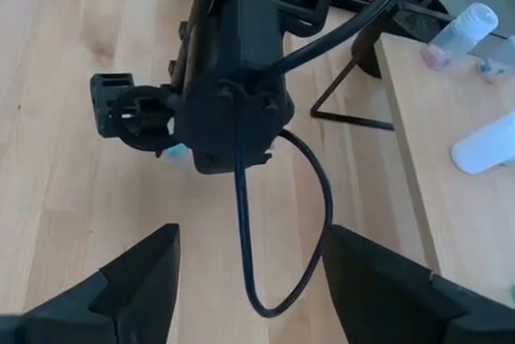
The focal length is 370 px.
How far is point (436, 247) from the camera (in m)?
0.301
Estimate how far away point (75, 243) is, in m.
0.365
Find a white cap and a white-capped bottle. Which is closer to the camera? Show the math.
White cap: at (476, 22), depth ~ 35.6 cm
White-capped bottle: at (507, 137), depth ~ 30.9 cm
Compare the depths: 30.9 < 35.6
Answer: white-capped bottle
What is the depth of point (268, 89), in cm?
19.2
